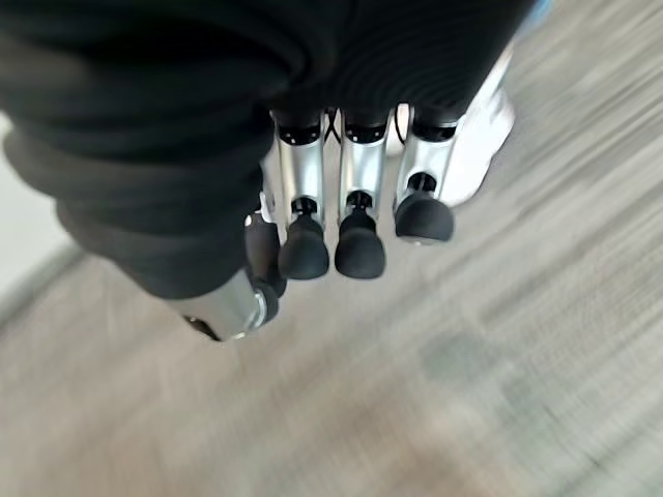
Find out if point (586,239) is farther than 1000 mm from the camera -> no
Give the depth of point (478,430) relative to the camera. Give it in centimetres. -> About 48.1 cm from the camera.
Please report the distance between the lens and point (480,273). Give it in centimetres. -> Close to 57.1 cm.
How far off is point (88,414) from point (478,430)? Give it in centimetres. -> ~79.1 cm
